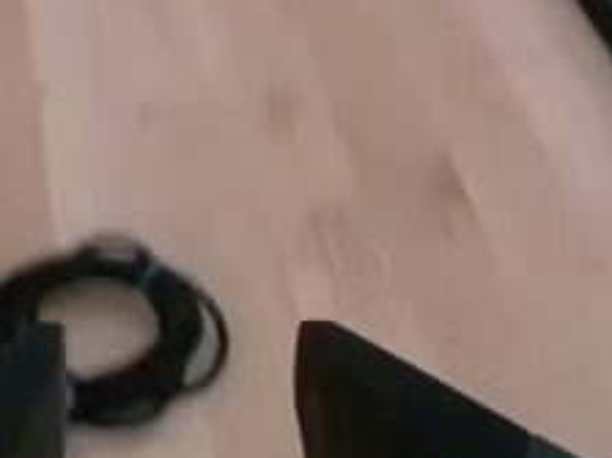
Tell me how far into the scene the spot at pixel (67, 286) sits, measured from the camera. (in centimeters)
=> 34.1 cm
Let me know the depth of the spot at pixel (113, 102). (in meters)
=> 0.403 m
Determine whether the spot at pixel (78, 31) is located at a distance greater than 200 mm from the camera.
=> yes
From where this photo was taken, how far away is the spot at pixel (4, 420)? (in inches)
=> 2.8 in
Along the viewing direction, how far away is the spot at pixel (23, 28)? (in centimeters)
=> 41.6 cm
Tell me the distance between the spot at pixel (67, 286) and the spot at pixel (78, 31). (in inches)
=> 5.8 in
